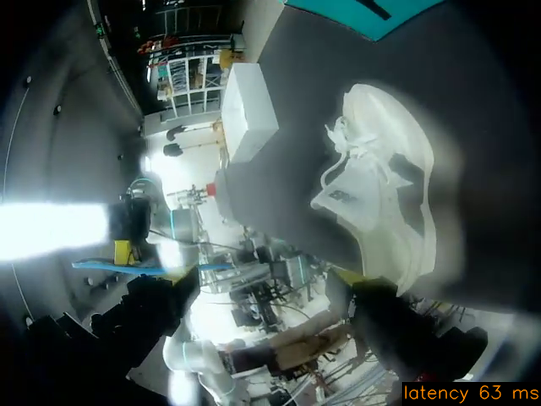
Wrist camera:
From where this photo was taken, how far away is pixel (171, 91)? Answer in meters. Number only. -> 3.040
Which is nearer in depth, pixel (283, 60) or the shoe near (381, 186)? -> shoe near (381, 186)
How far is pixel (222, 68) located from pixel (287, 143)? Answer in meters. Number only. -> 3.016
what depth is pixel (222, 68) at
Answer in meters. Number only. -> 2.392
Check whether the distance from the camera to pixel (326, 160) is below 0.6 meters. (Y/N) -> Y
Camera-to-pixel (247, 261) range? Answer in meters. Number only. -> 3.913
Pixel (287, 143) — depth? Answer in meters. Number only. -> 0.488
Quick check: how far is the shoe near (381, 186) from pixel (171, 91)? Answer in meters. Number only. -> 4.457
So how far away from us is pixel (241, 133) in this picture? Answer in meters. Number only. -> 0.534
